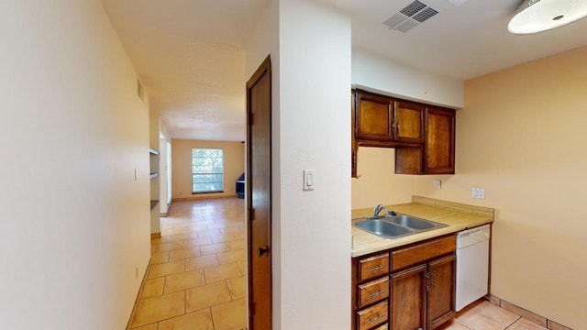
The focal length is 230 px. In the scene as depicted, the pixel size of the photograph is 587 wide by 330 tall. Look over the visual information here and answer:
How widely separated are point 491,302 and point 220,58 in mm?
3754

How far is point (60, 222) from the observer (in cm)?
96

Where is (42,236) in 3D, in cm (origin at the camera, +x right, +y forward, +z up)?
(-93, 84, -27)

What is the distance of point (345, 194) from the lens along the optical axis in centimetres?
146

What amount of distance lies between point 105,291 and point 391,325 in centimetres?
200

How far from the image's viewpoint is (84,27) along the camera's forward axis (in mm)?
1195

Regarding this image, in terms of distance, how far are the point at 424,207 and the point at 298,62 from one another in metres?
2.53

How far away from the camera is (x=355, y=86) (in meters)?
1.87

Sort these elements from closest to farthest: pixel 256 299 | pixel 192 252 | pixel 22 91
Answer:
pixel 22 91 < pixel 256 299 < pixel 192 252

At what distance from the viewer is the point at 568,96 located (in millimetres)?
1945

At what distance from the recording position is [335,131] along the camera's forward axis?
1.41m

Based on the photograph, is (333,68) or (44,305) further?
(333,68)

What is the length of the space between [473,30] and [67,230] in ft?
9.04

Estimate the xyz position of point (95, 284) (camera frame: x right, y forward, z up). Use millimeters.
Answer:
(-1152, 1316, -697)

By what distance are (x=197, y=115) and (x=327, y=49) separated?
13.0 feet

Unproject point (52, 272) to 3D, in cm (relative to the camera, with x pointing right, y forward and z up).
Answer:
(-95, 90, -43)

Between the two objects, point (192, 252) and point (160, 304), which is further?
point (192, 252)

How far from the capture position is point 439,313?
2004 millimetres

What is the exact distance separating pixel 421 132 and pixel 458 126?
0.72 m

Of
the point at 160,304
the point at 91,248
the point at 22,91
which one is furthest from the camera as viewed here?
the point at 160,304

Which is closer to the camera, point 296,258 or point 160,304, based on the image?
point 296,258

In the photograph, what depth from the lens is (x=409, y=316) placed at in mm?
1801

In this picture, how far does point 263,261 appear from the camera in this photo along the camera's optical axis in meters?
1.53
